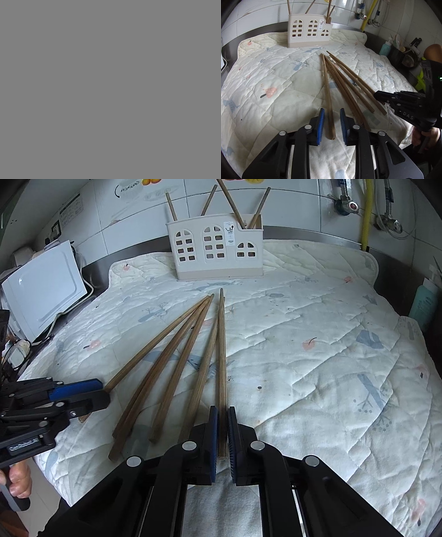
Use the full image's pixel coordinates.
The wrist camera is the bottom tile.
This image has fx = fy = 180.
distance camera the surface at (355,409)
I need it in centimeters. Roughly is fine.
Around 11 cm
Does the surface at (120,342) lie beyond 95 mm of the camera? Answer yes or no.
Yes
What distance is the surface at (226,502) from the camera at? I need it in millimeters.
Around 79 mm
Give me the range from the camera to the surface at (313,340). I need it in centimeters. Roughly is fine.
Around 18 cm
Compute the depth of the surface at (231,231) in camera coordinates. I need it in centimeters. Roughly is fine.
Around 28 cm
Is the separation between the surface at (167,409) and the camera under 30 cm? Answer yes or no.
Yes
